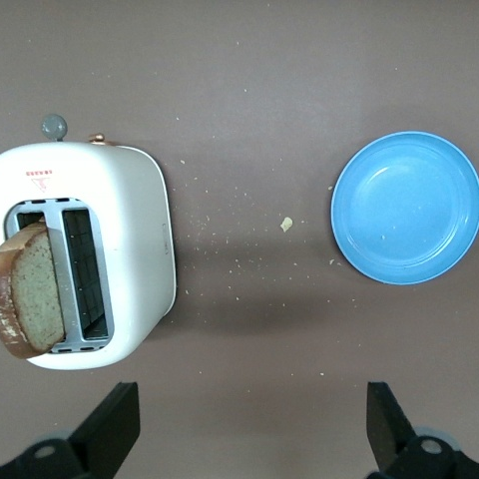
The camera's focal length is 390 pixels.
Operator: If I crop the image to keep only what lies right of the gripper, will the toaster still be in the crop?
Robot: no
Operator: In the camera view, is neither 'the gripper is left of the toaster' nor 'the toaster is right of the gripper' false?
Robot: no
